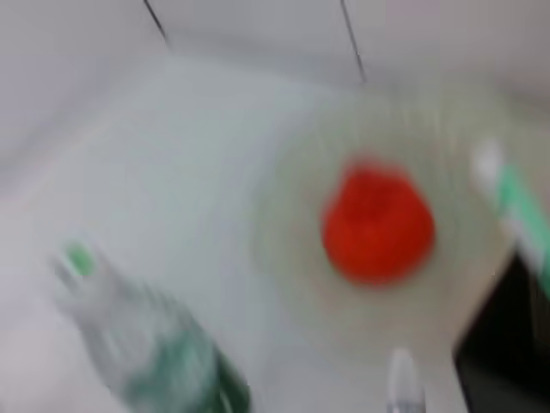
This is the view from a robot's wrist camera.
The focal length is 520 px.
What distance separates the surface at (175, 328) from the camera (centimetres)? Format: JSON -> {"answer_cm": 29.2}
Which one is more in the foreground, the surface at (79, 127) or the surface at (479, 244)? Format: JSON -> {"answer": "surface at (479, 244)"}
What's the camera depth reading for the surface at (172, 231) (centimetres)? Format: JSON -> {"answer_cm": 56.0}
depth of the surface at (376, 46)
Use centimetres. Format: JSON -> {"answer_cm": 53.4}
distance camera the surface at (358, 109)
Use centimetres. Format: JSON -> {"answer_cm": 47.8}
